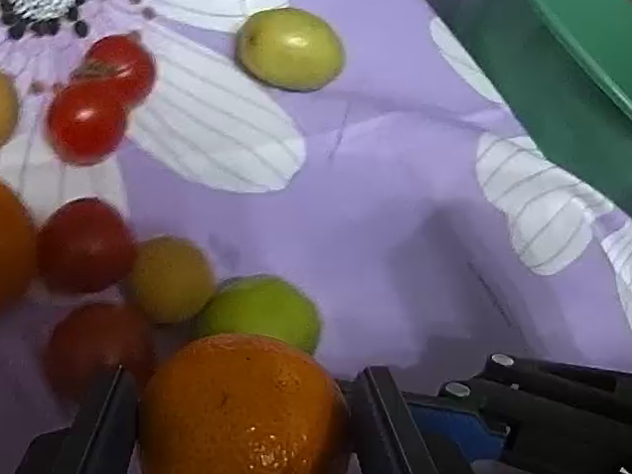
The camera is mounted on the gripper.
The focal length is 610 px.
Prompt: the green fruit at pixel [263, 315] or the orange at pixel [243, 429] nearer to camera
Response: Going with the orange.

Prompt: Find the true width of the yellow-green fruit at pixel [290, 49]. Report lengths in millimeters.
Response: I'd say 46 mm.

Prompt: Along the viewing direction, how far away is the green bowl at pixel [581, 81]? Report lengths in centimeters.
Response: Its depth is about 23.7 cm.

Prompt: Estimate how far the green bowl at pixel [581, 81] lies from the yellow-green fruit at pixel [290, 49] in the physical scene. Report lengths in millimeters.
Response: Best guess: 130 mm.

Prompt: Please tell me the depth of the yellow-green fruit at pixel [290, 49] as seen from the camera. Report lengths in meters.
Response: Approximately 0.243 m.

